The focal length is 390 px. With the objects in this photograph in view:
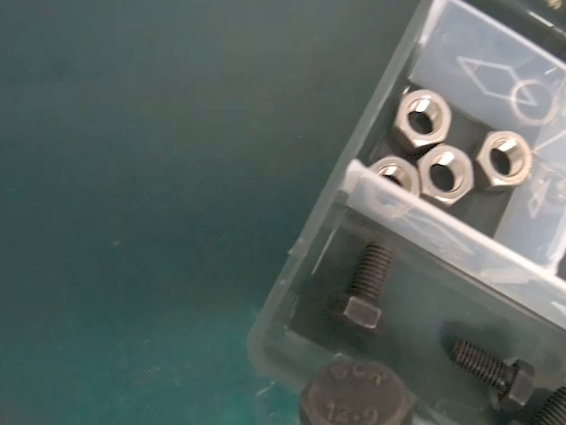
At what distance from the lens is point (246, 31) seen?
0.637ft

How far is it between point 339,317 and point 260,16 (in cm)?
13.8

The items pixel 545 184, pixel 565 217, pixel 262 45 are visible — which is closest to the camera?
pixel 565 217

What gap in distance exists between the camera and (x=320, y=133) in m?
0.182

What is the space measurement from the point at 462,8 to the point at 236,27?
10.4 cm

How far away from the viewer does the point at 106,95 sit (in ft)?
0.640

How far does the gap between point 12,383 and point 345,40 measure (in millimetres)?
201

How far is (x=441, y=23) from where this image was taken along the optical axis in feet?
0.472

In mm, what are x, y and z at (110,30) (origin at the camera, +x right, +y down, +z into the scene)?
(-76, -78, 200)

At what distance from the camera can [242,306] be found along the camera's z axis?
0.173 metres

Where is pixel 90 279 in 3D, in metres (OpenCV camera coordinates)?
(-0.080, 0.028, 0.182)

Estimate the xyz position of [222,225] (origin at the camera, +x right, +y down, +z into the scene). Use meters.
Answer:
(-0.025, 0.006, 0.180)

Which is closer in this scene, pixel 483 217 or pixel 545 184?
pixel 545 184

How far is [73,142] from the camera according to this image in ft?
0.633

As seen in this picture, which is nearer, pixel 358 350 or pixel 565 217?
pixel 565 217

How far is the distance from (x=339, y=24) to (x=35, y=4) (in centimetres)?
14.0

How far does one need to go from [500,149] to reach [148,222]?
16.1 cm

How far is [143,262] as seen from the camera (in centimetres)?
18.1

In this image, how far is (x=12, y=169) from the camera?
0.635ft

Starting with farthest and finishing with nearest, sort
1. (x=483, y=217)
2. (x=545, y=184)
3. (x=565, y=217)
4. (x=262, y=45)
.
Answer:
(x=262, y=45), (x=483, y=217), (x=545, y=184), (x=565, y=217)

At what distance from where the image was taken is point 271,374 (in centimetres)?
16.5

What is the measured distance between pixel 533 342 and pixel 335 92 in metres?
0.141

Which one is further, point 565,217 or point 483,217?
point 483,217
